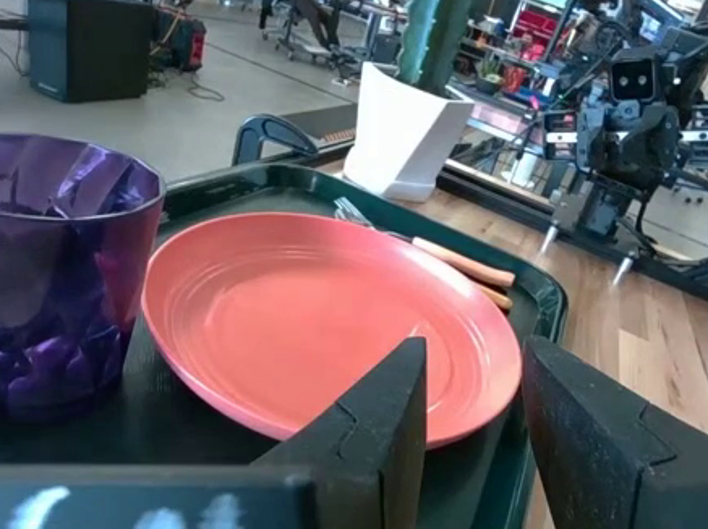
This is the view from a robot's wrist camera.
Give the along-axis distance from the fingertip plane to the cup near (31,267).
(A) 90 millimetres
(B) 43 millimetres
(A) 90 millimetres

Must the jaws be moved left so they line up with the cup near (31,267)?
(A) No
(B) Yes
(B) Yes

